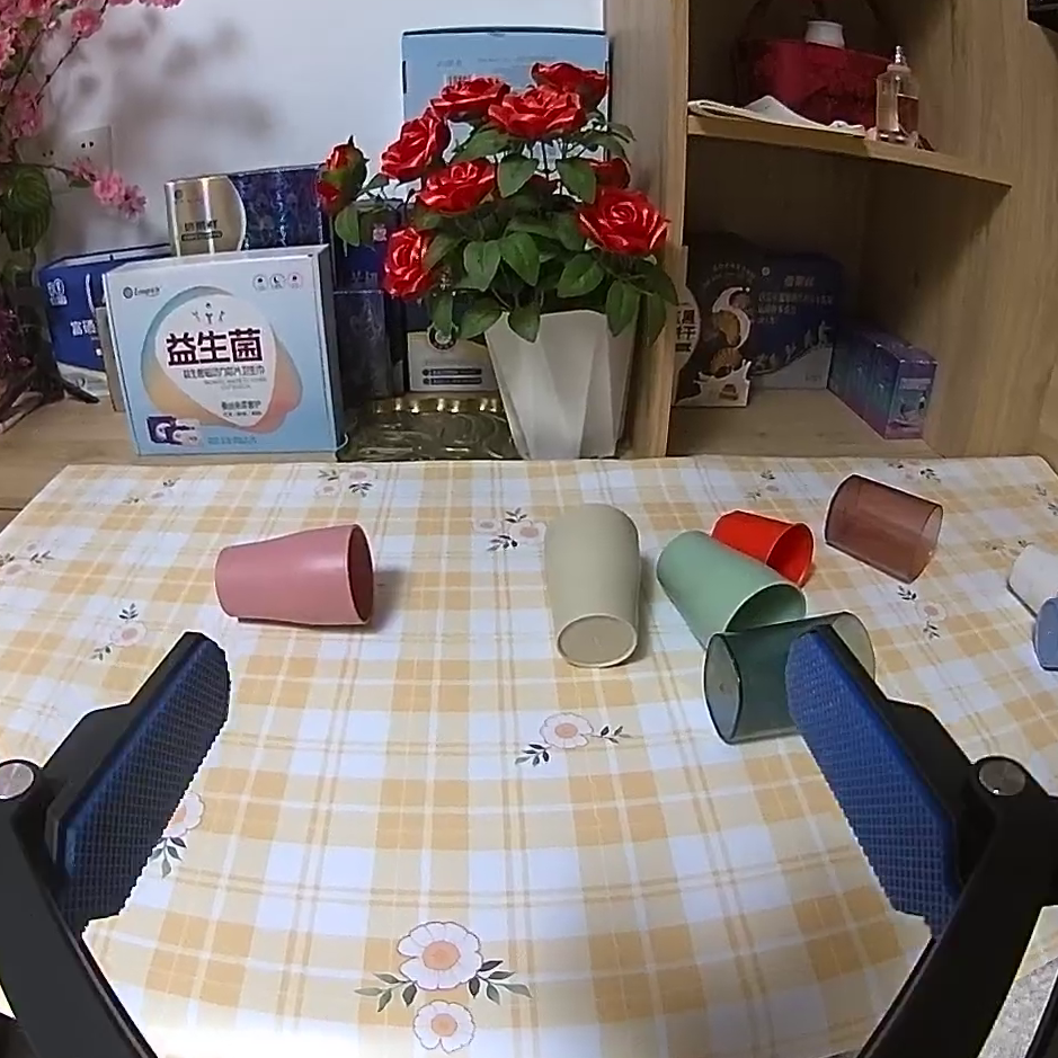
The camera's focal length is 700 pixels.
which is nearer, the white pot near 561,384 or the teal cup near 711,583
teal cup

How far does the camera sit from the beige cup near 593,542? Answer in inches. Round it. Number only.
18

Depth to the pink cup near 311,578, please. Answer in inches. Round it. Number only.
18

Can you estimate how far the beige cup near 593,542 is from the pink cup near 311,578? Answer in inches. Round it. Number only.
8

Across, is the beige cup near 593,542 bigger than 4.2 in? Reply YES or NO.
NO

